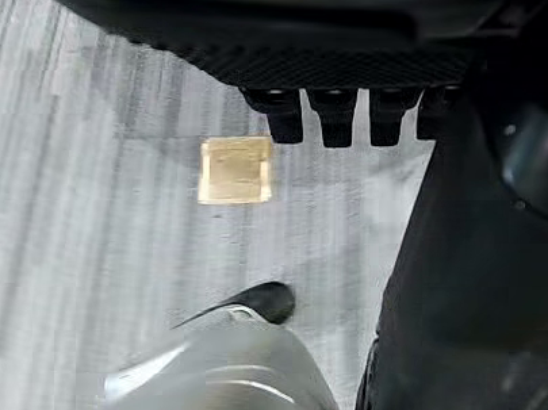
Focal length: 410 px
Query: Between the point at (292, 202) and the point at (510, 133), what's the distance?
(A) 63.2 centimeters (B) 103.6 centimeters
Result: A
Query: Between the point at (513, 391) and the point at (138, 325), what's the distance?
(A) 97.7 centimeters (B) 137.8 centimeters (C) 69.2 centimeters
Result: C
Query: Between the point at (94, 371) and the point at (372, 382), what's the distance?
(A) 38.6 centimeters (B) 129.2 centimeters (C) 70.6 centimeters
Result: C
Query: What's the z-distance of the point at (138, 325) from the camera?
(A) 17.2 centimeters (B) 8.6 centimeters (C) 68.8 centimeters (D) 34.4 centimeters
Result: C
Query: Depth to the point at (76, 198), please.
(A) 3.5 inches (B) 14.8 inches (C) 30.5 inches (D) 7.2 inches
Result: C
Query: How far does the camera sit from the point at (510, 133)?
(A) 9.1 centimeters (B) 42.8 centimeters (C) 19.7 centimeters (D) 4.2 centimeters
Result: D
